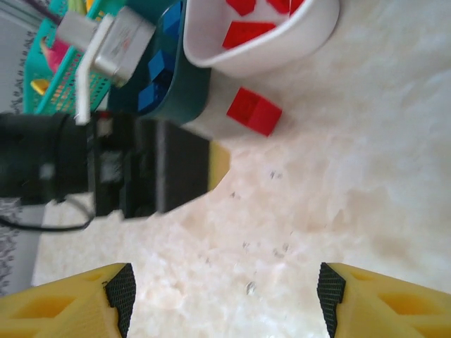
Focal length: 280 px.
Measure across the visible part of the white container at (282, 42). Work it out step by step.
Real size ≈ 15.3 cm
Edge pixels: (183, 38), (328, 38)
Apparent size = 328 − 183 = 145 px
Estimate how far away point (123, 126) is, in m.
0.175
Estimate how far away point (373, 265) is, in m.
0.208
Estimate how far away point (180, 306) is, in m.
0.330
